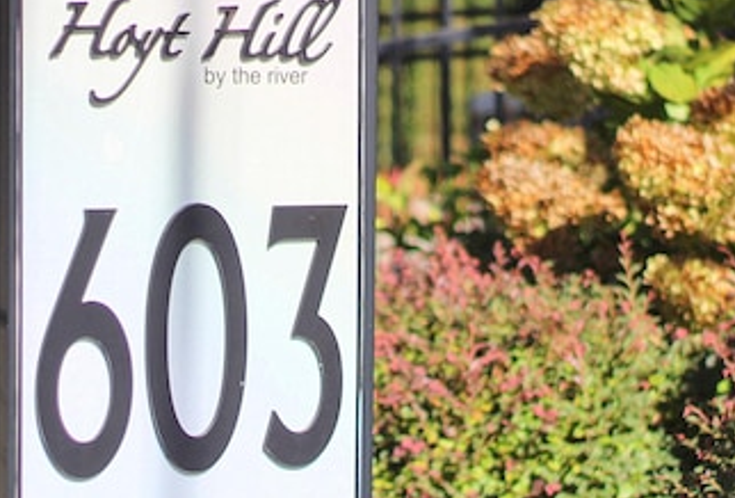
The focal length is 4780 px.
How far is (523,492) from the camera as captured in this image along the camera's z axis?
1063 cm

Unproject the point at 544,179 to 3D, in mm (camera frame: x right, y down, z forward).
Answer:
(454, -178, 12295)

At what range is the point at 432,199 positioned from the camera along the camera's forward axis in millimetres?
14985

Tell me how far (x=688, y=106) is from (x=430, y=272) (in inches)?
38.4

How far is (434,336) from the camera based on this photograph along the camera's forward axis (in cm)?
1119

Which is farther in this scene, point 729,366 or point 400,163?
point 400,163

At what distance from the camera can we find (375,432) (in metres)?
10.9

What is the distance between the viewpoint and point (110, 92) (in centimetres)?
793

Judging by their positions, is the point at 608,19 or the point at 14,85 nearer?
the point at 14,85

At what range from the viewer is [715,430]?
32.2 ft

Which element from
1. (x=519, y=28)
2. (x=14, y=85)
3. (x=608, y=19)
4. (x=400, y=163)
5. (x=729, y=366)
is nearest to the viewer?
(x=14, y=85)

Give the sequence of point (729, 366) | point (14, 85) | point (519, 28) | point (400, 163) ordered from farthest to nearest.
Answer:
point (400, 163)
point (519, 28)
point (729, 366)
point (14, 85)

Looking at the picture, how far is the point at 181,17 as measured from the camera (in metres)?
8.05

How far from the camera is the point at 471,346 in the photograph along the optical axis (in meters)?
11.0

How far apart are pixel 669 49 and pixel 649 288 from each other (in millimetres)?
816

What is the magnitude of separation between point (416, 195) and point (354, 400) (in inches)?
284

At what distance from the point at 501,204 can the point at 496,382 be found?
1.66 meters

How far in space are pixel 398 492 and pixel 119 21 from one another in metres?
3.02

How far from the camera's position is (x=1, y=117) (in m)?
7.78

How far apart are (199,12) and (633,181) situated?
12.9 ft

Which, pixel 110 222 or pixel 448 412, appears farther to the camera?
pixel 448 412

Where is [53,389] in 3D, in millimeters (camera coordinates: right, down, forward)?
(-519, 232, 7897)

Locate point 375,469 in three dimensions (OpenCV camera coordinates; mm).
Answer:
(18, 497, 10793)
